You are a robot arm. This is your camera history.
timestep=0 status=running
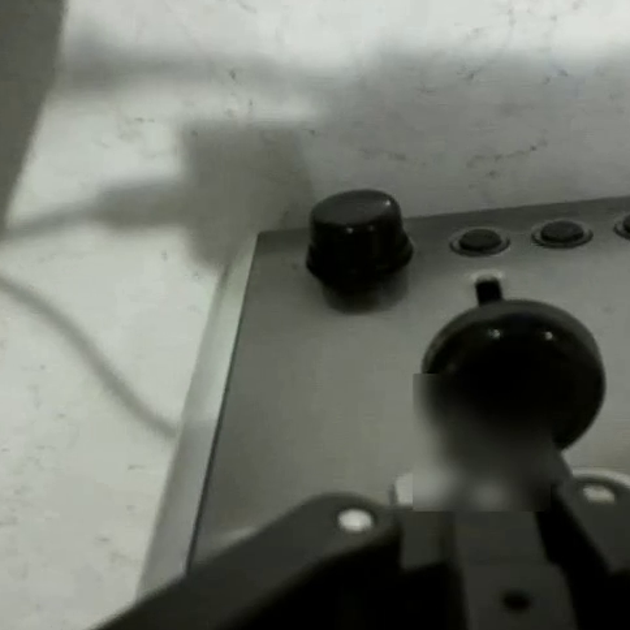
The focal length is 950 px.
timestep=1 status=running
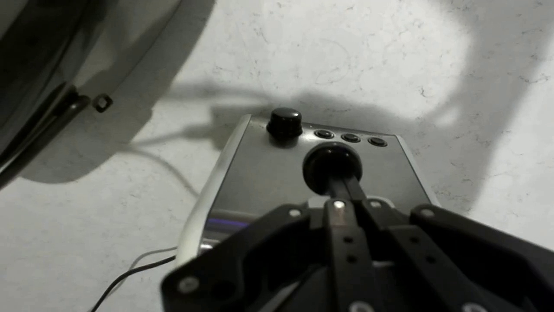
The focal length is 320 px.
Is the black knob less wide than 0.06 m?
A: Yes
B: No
A

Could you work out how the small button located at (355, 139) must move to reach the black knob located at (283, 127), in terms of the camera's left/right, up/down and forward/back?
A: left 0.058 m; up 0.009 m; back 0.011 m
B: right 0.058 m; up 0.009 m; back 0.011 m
A

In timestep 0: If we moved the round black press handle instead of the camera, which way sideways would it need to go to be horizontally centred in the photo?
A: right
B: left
B

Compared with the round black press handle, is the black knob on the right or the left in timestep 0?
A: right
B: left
B

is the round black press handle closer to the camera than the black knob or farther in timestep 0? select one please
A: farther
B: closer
B

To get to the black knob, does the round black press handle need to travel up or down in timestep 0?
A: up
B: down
A

